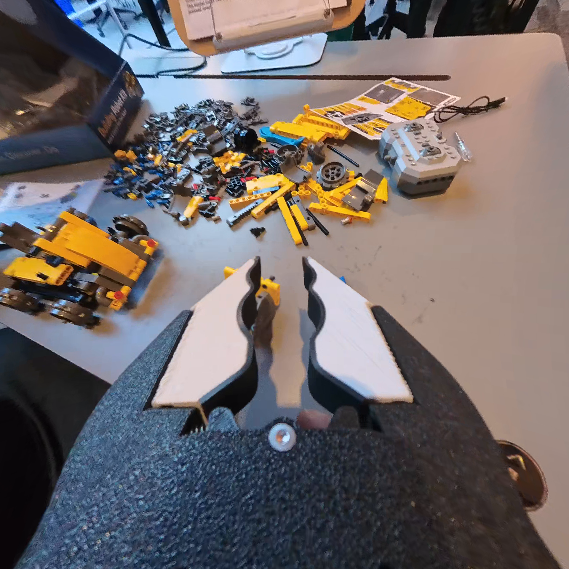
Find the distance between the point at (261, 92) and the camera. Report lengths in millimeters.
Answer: About 461 millimeters.
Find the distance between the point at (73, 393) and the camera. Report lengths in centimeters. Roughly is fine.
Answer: About 32 centimeters.
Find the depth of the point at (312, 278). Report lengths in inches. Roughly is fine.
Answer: About 5 inches from the camera.
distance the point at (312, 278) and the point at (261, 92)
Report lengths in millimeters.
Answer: Roughly 505 millimeters.
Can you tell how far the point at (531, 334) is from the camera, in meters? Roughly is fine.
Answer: Maybe 0.19 meters.
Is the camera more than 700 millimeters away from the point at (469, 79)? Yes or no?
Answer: No.
